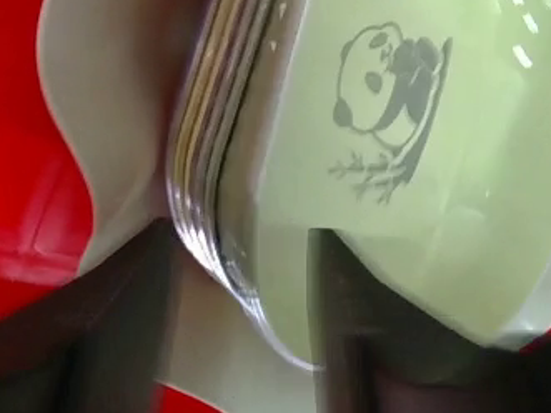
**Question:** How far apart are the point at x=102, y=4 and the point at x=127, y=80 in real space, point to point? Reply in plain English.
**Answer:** The vector from the point at x=102, y=4 to the point at x=127, y=80 has a length of 18 millimetres.

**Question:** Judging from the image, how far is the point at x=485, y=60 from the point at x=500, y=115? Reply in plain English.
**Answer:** The distance from the point at x=485, y=60 to the point at x=500, y=115 is 21 millimetres.

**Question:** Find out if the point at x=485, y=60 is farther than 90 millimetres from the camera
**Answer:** Yes.

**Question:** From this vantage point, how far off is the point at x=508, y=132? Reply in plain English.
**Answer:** The camera sees the point at x=508, y=132 at a depth of 229 millimetres.

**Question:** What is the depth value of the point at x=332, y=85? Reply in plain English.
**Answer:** The camera is separated from the point at x=332, y=85 by 194 millimetres.

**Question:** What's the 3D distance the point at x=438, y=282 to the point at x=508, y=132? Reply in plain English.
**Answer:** Measured in 3D, the distance from the point at x=438, y=282 to the point at x=508, y=132 is 58 millimetres.

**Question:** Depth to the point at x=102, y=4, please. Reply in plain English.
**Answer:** The z-distance from the camera to the point at x=102, y=4 is 134 millimetres.

